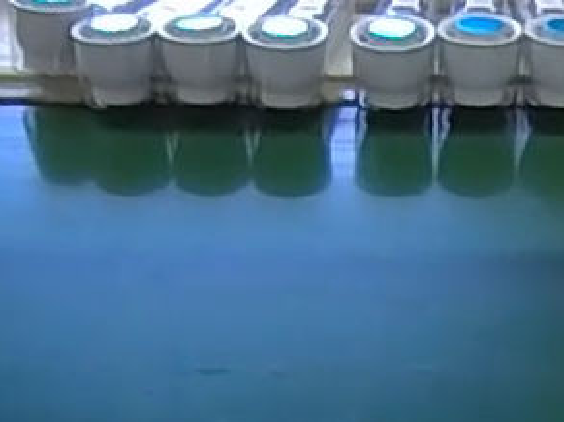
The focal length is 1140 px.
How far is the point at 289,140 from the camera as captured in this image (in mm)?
843

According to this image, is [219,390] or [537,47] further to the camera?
[537,47]

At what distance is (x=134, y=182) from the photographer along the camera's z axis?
0.863m

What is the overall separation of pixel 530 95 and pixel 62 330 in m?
0.360

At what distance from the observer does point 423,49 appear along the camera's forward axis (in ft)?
2.571

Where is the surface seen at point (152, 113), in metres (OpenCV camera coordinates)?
(-0.094, -0.071, 0.842)

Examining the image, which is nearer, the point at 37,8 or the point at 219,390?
the point at 219,390

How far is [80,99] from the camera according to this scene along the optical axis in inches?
32.97

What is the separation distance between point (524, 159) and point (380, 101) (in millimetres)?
117

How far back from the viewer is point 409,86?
0.803 meters

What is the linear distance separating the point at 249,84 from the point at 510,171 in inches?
8.00

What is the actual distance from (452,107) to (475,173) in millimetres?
53

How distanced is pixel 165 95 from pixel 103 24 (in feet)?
0.216

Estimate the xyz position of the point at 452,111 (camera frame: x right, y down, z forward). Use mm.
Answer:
(125, -73, 823)

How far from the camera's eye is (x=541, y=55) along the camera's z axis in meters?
0.776

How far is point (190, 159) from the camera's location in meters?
0.855

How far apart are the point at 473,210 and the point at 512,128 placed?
0.067 metres

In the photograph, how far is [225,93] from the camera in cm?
82.5

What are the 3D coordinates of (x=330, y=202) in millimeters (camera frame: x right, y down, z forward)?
(37, -7, 849)

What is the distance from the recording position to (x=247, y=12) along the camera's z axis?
33.79 inches
